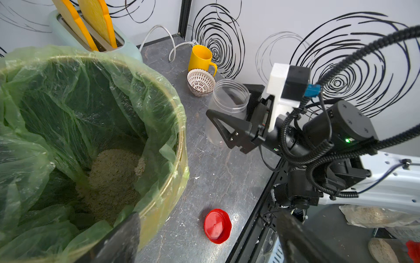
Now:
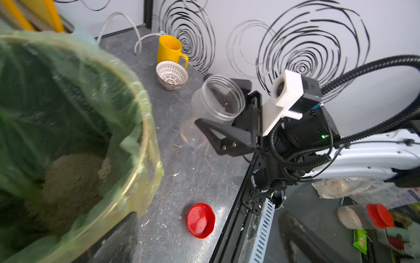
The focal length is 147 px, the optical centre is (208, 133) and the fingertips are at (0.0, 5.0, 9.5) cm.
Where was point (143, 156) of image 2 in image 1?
[177, 163]
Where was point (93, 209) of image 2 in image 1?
[138, 204]
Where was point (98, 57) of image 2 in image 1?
[147, 74]
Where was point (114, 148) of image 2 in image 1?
[149, 149]
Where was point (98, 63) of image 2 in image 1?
[146, 79]
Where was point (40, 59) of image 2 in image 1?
[103, 73]
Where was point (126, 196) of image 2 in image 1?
[163, 197]
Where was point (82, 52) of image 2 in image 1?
[135, 69]
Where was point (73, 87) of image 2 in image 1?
[123, 95]
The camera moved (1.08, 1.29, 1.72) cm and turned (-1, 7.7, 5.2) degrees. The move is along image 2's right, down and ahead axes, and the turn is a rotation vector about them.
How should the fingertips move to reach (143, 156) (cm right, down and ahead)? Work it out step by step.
Match in image 1: (177, 163)
Lens distortion: small
Without the rotation = (177, 163) rotated by (1, -7.7, -5.2) degrees = (159, 165)
Disparity in x = 159 - 143 = 16 px
Pixels from centre = 159 - 208 = -49 px
Depth = (focal length × move right - pixels from centre × move ahead) / disparity = (147 × 1.08 - (-49) × 1.72) / 16 = (158.76 - (-84.28)) / 16 = 243.04 / 16 = 15.2 cm
Right of the camera = (x - centre x) × depth / focal length = (143 - 208) × 15.2 / 147 = -6.7 cm
Down from the camera = (y - centre y) × depth / focal length = (156 - 133) × 15.2 / 147 = 2.4 cm
Offset = (right, down, depth) - fingertips = (-6.7, 2.4, 15.2) - (0.0, 5.0, 9.5) = (-6.7, -2.6, 5.7) cm
Is that point where the fingertips would close? no
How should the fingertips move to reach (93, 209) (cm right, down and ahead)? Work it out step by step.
Match in image 1: (138, 204)
Lens distortion: small
Without the rotation = (138, 204) rotated by (1, -7.7, -5.2) degrees = (120, 213)
Disparity in x = 120 - 93 = 27 px
Pixels from centre = 120 - 208 = -88 px
Depth = (focal length × move right - pixels from centre × move ahead) / disparity = (147 × 1.08 - (-88) × 1.72) / 27 = (158.76 - (-151.36)) / 27 = 310.12 / 27 = 11.5 cm
Right of the camera ≈ -9.0 cm
Down from the camera ≈ 5.6 cm
Offset = (right, down, depth) - fingertips = (-9.0, 5.6, 11.5) - (0.0, 5.0, 9.5) = (-9.0, 0.6, 2.0) cm
Is that point where the fingertips would close? no
